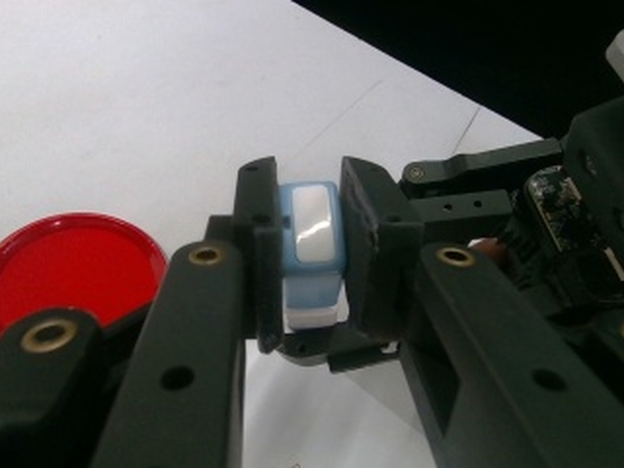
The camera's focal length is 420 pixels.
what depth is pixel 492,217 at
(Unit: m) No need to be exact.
Approximately 0.15 m.
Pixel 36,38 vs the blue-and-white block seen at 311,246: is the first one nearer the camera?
nope
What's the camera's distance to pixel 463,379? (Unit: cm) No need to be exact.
I'd say 6 cm.
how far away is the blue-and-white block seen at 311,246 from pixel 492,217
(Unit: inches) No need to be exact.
About 3 in.
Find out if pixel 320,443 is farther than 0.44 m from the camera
nope
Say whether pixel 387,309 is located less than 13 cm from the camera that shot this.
yep
